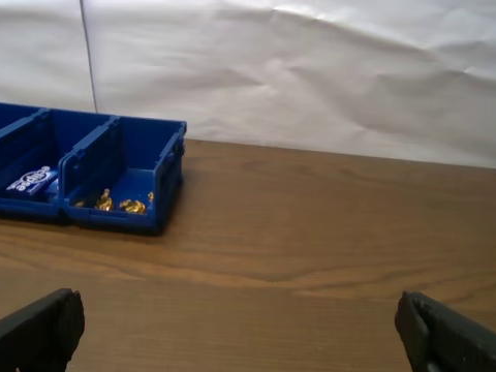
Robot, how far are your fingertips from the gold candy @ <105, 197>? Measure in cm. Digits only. 35.9
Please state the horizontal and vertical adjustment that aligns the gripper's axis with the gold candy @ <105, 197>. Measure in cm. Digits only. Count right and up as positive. (-17.5, -13.3)
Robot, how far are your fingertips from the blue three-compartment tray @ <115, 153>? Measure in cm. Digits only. 39.1
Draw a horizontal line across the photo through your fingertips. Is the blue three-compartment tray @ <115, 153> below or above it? above
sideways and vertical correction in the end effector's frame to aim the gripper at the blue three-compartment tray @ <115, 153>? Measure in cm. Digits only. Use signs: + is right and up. (-17.5, -9.5)
